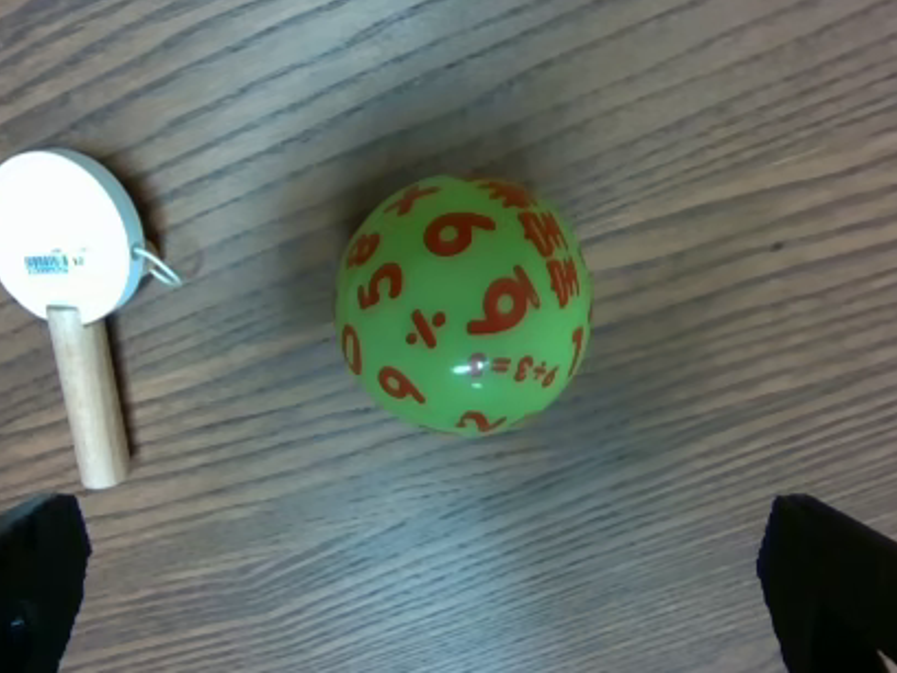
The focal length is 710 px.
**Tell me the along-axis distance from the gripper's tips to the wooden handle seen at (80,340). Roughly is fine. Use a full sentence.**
The along-axis distance from the fingertips to the wooden handle works out to 11 centimeters.

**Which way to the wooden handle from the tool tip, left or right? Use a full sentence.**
Relative to the gripper, the wooden handle is on the left.

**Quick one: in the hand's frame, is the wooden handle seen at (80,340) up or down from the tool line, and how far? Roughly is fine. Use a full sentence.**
The up/down offset of the wooden handle seen at (80,340) from the tool axis, in gripper coordinates, is 3 centimeters down.

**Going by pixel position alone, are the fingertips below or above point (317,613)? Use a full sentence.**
The fingertips appear above point (317,613) in the 2D image.

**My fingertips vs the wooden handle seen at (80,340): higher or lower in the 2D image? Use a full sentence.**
The fingertips are lower in the 2D image.

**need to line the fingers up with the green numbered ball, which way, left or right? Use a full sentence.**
To bring the tool in line with the green numbered ball, nudge it right.

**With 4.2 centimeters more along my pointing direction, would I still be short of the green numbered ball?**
yes

